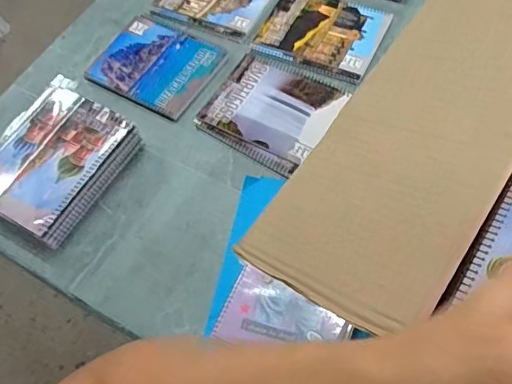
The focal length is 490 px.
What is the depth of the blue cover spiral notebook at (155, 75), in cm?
82.5
